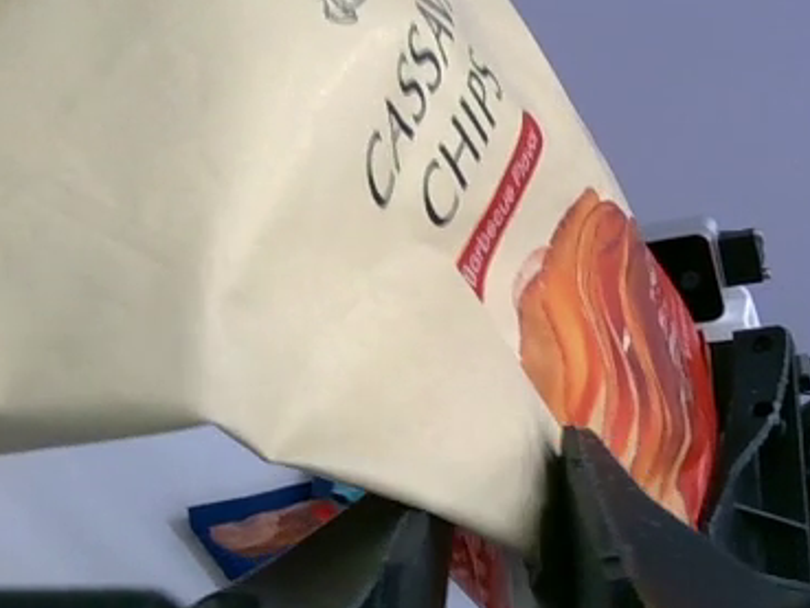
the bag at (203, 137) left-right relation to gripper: left
